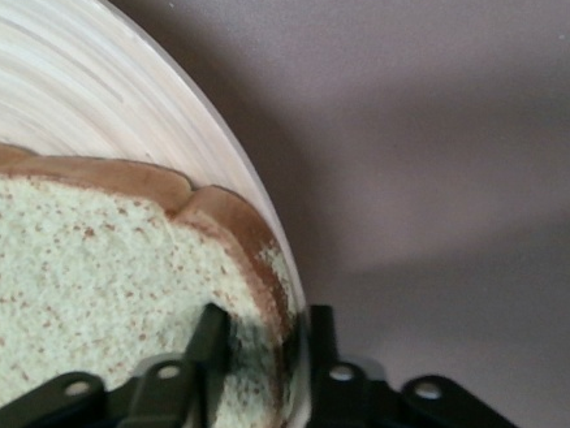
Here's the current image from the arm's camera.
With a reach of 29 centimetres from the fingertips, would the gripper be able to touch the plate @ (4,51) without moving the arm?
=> Yep.
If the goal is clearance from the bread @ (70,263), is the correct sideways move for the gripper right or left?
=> right
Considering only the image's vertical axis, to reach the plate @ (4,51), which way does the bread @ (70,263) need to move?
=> up
